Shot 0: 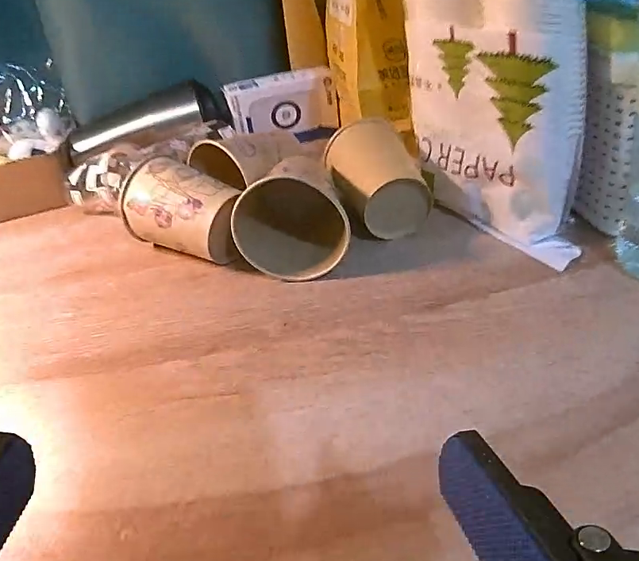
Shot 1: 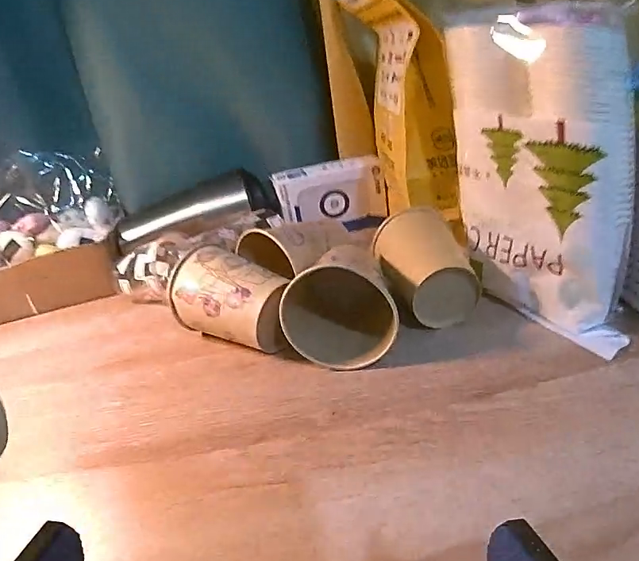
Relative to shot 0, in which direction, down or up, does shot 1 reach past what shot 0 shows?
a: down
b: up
b
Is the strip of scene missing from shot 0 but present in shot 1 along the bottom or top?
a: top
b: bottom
a
